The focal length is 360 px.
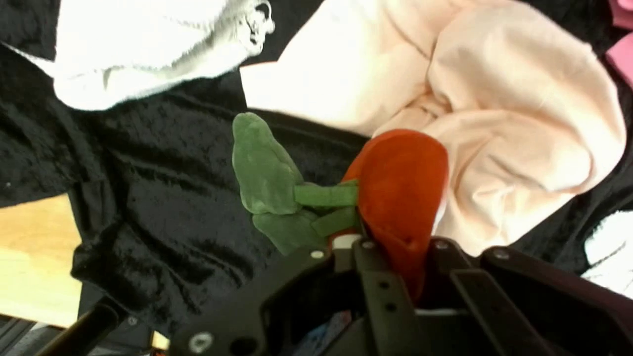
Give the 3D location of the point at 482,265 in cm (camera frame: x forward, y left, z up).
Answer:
(12.2, -5.5, -2.8)

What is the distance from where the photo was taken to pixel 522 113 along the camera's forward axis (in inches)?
10.64

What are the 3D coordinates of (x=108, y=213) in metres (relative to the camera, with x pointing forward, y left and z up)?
(0.347, 0.200, -0.032)

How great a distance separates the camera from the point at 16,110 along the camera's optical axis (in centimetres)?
32.8

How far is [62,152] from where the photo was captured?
32.7 cm

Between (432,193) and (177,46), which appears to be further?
(177,46)

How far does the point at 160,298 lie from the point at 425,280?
317mm

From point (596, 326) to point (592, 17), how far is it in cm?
34.0

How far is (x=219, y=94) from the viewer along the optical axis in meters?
0.33

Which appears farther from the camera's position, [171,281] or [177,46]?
[171,281]

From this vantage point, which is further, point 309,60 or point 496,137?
point 309,60

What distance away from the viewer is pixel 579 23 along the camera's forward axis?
326 mm

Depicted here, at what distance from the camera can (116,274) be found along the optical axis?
0.36 metres

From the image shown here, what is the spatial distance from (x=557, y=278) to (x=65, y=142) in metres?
0.37

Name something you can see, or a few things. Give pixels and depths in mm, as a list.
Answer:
- plush [403, 185]: 137 mm

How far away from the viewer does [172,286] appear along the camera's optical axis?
36.5 centimetres

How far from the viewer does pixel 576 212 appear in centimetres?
35.4

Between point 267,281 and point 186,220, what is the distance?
27.5 cm
